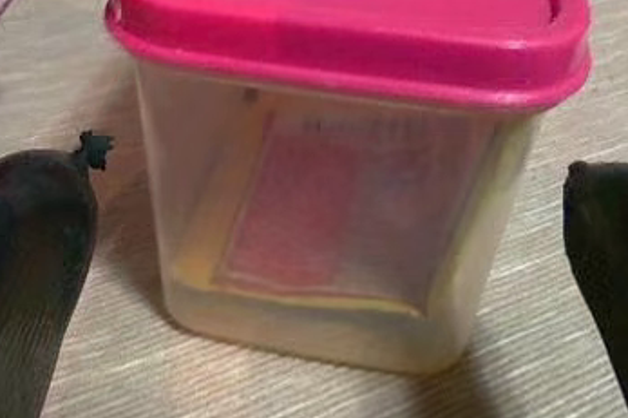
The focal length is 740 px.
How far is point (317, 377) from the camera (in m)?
0.123
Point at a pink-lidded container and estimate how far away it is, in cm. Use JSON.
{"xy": [348, 11], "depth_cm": 9.1}
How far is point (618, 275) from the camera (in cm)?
8.8
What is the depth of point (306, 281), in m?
0.115
